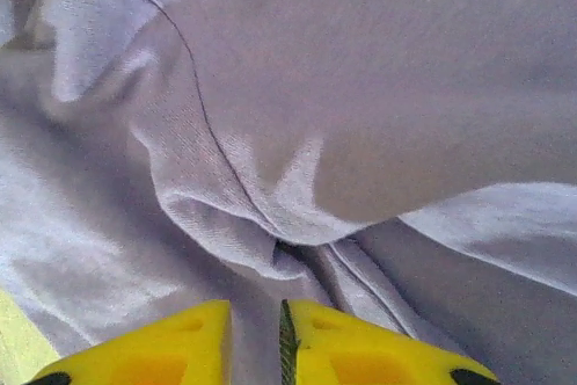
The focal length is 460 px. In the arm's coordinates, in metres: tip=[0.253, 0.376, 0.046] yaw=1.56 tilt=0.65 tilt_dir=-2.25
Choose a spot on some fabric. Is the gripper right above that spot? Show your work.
Fabric: pixel (248, 68)
Going straight down, the gripper lands at: (312, 281)
Offset right in the image: about -0.015 m
Offset up in the image: about 0.055 m
Image right, in the arm's axes = (cos(yaw), sin(yaw)) = (cos(1.56), sin(1.56)) = (0.011, 1.000)
Image up, in the arm's axes = (-sin(yaw), cos(yaw)) = (-1.000, 0.011)
Move = offset right * image right + offset up * image up = -0.015 * (0.011, 1.000) + 0.055 * (-1.000, 0.011) = (-0.055, -0.014) m
Goal = tip + move = (0.253, 0.376) + (-0.055, -0.014) = (0.198, 0.362) m
Distance to move = sqrt((-0.055)^2 + (-0.014)^2) = 0.057 m
Lined up (within 0.02 m)? 0.057 >= 0.02, so no
